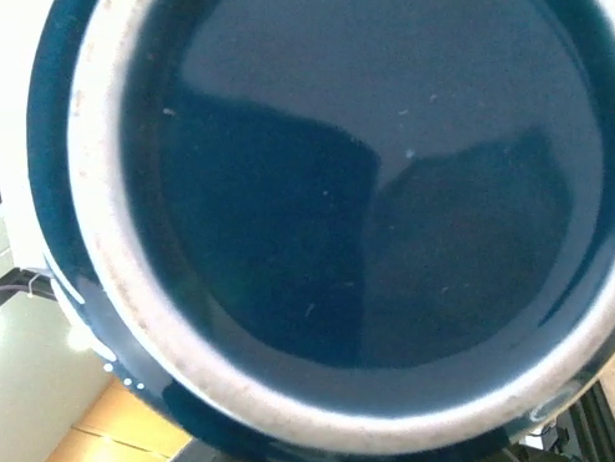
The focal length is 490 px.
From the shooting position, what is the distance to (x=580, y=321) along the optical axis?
59 millimetres

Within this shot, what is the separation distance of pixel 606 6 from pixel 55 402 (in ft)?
13.845

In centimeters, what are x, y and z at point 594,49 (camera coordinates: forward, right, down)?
(6.6, 4.0, -2.5)

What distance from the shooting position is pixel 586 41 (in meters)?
0.066

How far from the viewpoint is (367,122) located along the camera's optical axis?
0.198 feet

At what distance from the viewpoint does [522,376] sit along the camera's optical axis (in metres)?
0.058

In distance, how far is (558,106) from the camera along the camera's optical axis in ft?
0.203

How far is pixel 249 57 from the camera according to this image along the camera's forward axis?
71 mm

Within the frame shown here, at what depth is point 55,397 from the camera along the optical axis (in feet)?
11.806

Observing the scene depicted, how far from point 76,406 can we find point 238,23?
14.512ft

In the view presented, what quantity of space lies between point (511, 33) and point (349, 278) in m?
0.041

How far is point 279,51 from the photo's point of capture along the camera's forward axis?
0.233 feet

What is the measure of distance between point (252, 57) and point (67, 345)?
4.021 m

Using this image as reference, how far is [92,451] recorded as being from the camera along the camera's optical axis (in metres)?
3.774

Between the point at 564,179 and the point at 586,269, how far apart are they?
0.012 metres

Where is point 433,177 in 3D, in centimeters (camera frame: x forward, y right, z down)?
(6.0, 1.6, -0.7)

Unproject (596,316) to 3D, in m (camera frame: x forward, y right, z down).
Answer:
(0.059, 0.037, 0.011)
